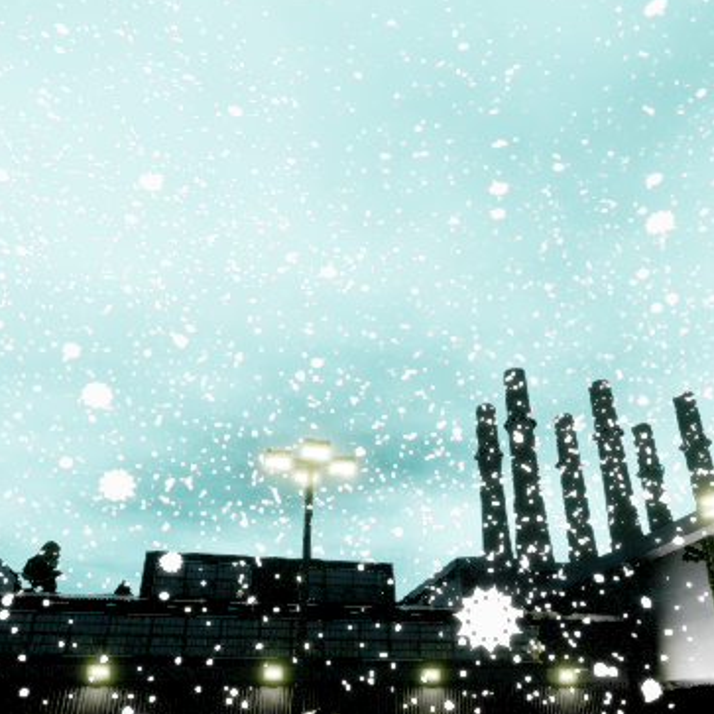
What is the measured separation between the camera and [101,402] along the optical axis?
3.44 metres

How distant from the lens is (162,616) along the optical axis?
22.8m

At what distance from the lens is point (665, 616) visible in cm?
2478

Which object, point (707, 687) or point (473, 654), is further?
point (707, 687)

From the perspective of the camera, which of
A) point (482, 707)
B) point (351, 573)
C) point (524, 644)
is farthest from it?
point (351, 573)

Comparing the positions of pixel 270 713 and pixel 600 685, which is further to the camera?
pixel 600 685

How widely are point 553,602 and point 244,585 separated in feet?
59.4

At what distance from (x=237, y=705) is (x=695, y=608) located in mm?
18131

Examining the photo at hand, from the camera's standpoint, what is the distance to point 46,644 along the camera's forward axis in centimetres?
2165

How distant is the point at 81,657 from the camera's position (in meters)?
21.5

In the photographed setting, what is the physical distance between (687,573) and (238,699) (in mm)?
18350

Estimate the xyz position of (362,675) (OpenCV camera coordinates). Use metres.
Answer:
(0.27, 12.42, 22.80)

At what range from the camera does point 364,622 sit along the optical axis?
78.9 ft

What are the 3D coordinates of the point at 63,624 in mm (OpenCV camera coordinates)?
(-10298, 9719, 22096)

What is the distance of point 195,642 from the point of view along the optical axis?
22.5 meters

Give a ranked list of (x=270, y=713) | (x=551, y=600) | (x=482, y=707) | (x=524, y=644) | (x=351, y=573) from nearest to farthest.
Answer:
1. (x=270, y=713)
2. (x=482, y=707)
3. (x=524, y=644)
4. (x=351, y=573)
5. (x=551, y=600)

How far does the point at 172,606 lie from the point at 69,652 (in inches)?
140

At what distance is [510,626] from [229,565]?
92.1 ft

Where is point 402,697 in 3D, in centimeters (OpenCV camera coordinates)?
(178, 1327, 2264)

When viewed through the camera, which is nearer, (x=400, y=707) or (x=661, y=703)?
(x=400, y=707)

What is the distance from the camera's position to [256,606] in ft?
76.7

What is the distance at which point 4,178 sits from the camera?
826 cm

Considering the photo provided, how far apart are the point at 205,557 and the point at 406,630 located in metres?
9.28
